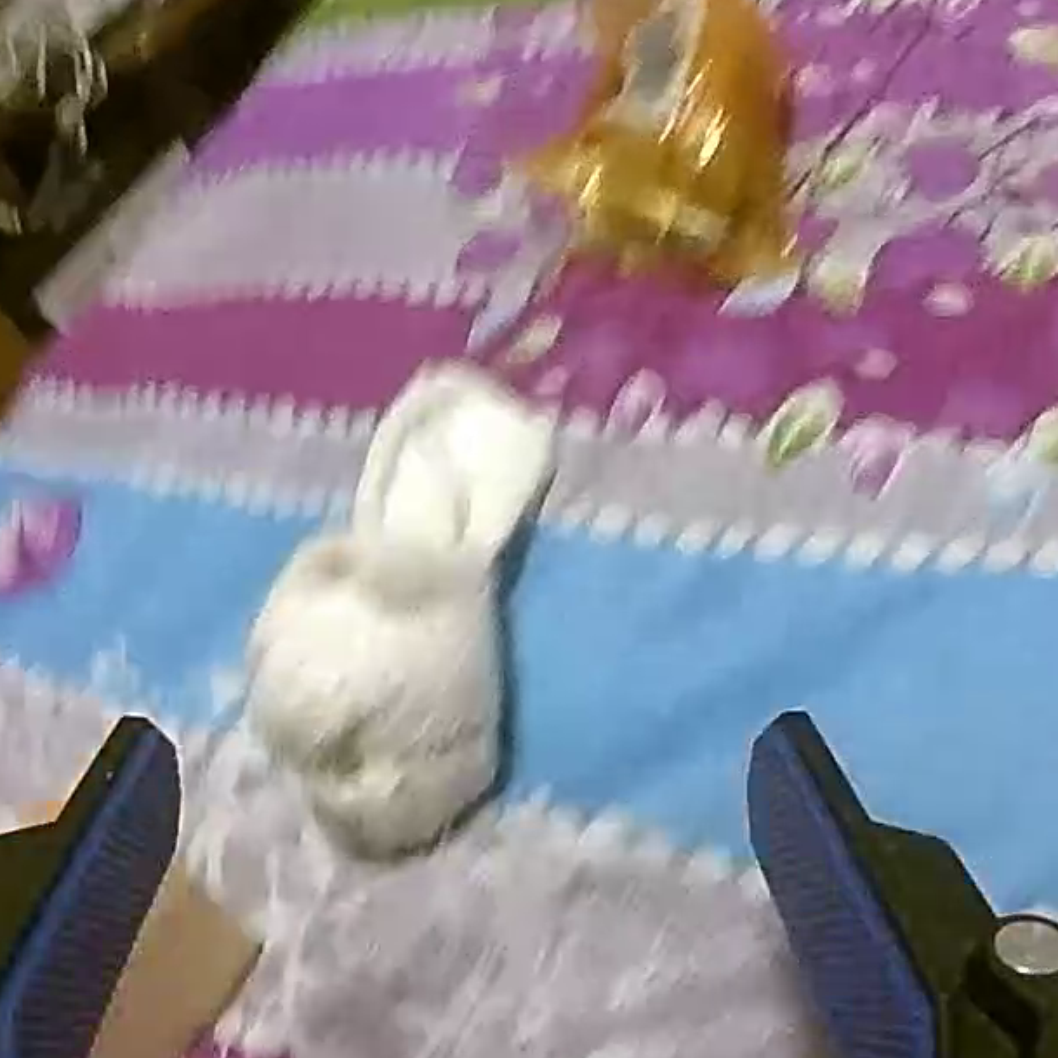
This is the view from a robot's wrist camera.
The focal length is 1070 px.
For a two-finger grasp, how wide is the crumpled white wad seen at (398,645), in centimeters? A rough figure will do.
roughly 4 cm
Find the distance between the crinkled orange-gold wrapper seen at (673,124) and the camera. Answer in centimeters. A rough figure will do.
roughly 23 cm
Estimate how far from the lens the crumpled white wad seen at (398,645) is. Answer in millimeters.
roughly 168 mm
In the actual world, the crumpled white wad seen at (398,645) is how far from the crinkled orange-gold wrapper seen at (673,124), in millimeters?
roughly 137 mm
